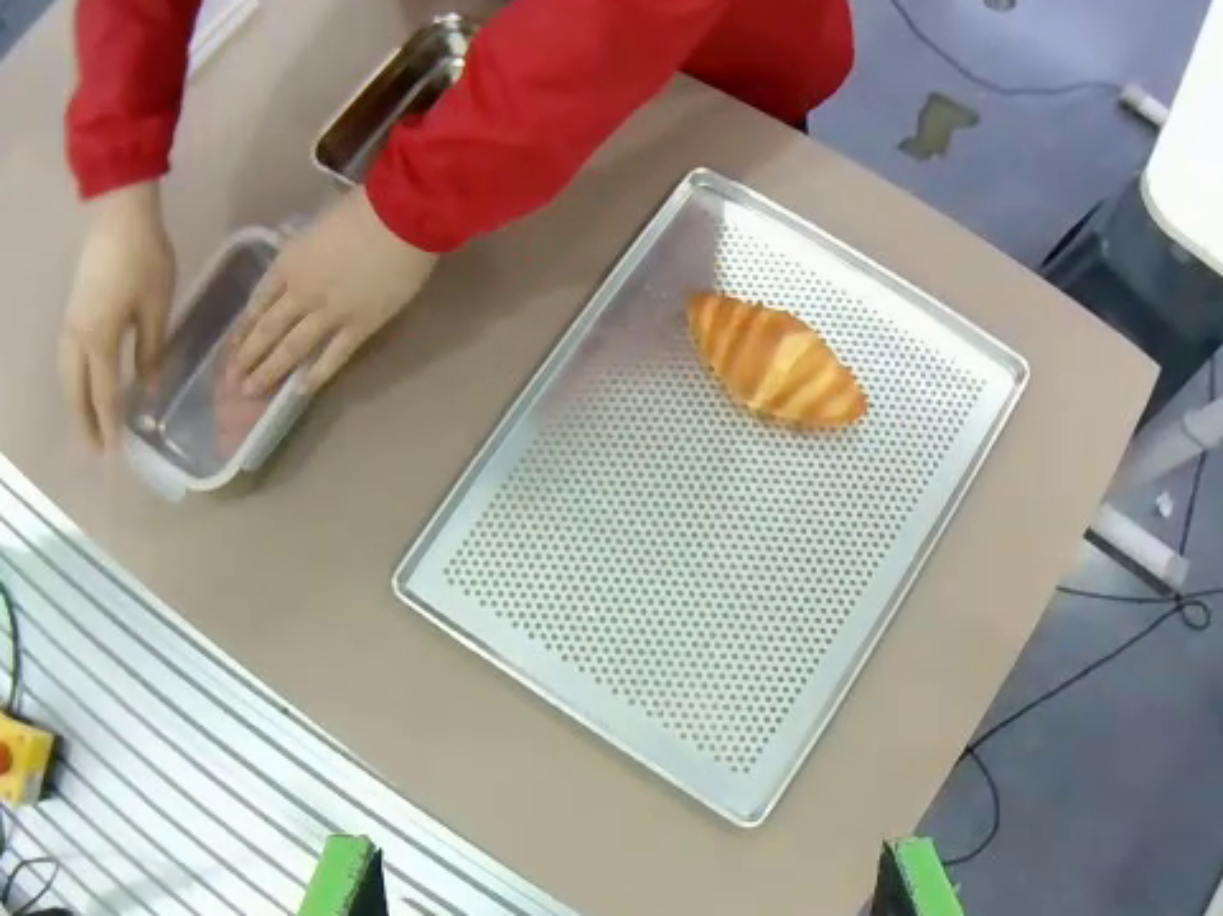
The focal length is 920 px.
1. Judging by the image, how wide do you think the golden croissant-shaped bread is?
0.072 metres
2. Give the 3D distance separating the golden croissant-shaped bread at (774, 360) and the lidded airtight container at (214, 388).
0.419 metres
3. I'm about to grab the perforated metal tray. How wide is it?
0.311 metres
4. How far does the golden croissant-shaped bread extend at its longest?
0.146 metres
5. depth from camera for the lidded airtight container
0.645 metres
